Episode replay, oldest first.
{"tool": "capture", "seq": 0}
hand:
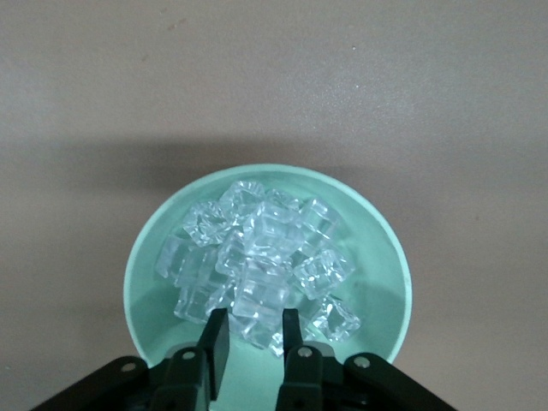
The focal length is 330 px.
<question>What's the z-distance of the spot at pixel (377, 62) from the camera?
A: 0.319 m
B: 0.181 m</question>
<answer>B</answer>
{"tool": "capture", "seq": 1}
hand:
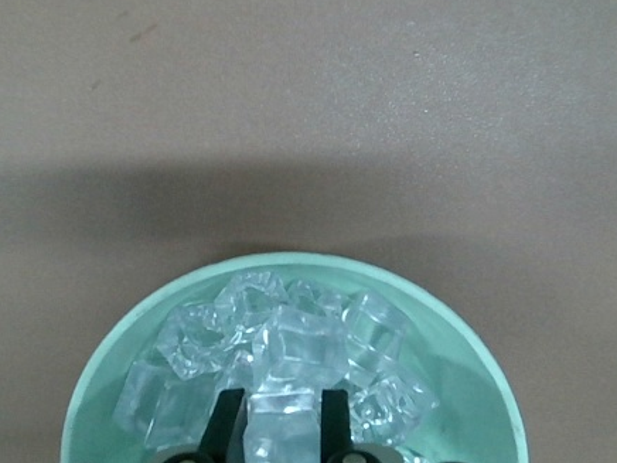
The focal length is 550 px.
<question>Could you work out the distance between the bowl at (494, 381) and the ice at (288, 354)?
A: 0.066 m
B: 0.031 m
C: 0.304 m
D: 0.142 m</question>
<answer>A</answer>
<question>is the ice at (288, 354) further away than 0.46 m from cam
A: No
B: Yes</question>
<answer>A</answer>
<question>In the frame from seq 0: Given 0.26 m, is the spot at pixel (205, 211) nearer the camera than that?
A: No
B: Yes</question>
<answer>B</answer>
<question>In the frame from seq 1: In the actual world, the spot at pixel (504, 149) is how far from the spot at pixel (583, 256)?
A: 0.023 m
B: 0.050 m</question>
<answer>B</answer>
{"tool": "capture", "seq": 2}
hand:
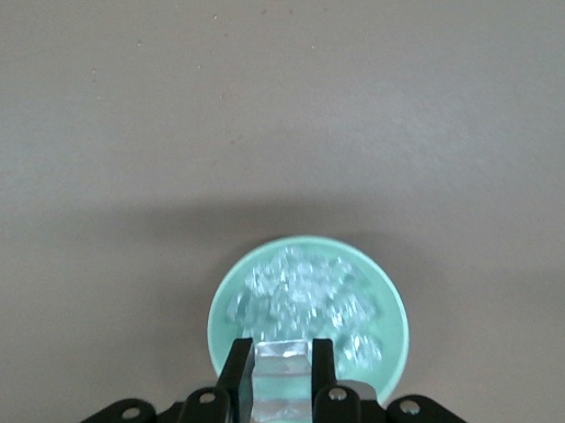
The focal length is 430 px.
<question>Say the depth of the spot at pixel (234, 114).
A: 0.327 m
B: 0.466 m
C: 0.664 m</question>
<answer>A</answer>
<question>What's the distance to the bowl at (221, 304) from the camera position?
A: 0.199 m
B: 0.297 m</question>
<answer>B</answer>
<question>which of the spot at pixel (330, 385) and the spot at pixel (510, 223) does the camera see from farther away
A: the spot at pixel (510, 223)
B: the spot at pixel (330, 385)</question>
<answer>A</answer>
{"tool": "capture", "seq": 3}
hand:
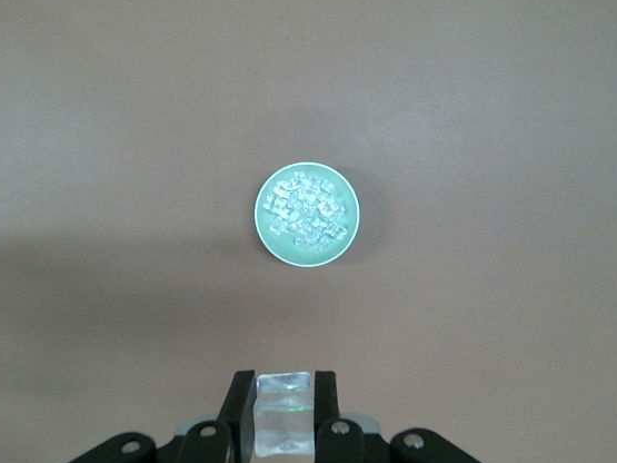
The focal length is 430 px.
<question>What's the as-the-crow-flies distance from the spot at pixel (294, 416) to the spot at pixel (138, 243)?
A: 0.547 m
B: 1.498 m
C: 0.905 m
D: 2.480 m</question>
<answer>A</answer>
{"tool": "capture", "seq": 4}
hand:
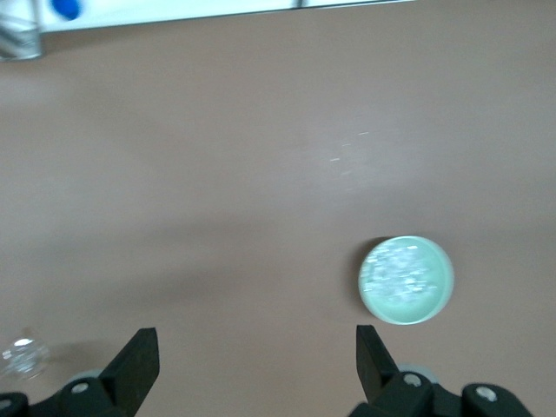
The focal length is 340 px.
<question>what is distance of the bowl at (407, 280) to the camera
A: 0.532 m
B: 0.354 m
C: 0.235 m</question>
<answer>A</answer>
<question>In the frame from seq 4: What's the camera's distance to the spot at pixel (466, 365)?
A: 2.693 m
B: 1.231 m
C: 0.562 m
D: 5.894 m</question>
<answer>C</answer>
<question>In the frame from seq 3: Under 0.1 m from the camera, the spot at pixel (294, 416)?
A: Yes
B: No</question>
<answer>B</answer>
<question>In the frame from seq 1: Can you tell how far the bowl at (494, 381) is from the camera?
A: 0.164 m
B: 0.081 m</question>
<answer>A</answer>
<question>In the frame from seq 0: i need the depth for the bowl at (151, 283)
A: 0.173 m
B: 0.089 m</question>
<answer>A</answer>
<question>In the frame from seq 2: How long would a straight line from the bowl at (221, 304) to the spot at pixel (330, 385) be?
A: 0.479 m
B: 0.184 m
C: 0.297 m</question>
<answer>B</answer>
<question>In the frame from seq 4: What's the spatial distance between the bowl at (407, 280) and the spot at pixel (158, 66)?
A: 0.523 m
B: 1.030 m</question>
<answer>A</answer>
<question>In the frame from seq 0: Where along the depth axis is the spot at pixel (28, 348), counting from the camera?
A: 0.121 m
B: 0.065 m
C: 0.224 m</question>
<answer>C</answer>
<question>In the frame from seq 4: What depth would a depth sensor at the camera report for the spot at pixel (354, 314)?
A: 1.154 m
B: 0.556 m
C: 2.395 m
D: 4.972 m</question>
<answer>B</answer>
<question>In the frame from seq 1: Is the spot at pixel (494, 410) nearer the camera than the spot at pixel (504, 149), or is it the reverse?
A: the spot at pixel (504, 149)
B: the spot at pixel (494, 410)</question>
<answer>B</answer>
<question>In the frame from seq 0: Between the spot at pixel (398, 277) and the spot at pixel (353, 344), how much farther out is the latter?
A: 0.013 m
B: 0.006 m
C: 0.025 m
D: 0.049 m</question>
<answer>C</answer>
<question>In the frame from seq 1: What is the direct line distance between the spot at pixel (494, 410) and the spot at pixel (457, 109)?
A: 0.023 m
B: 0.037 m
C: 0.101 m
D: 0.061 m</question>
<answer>C</answer>
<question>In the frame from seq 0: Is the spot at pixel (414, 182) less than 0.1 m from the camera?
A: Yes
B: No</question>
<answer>B</answer>
